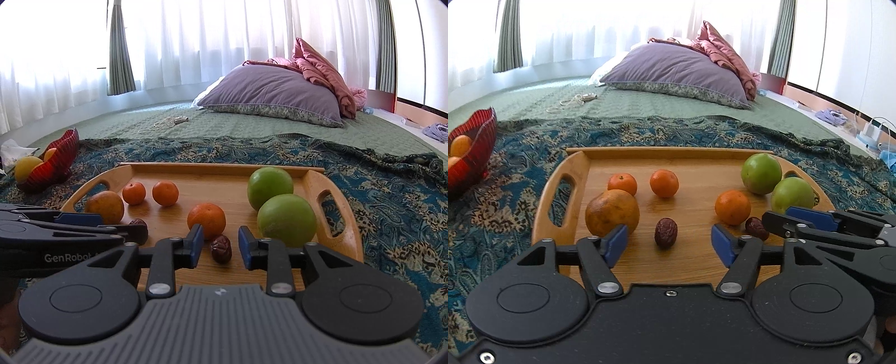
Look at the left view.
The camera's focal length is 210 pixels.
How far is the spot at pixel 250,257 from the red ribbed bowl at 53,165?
17 in
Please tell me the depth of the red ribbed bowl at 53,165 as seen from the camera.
13 in
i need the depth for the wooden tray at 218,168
13 in
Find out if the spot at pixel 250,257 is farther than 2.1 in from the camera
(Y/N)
Y
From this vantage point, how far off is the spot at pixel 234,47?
53 in
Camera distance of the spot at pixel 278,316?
2 in
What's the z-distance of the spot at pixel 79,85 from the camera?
45 in
